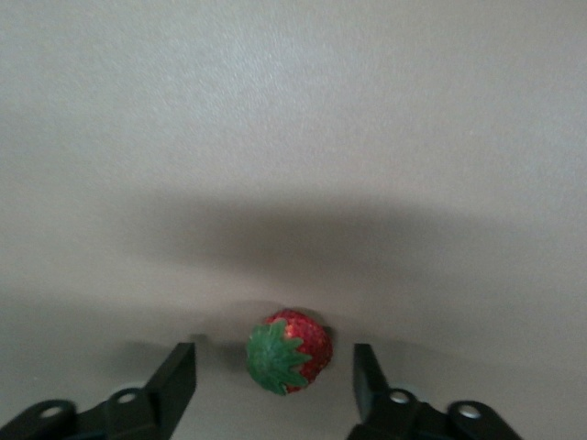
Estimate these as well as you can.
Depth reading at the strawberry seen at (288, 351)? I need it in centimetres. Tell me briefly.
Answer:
Depth: 13.5 cm.
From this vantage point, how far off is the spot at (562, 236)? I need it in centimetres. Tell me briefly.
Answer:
About 15.6 cm.
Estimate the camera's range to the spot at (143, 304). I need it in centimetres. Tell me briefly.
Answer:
Maybe 15.6 cm.
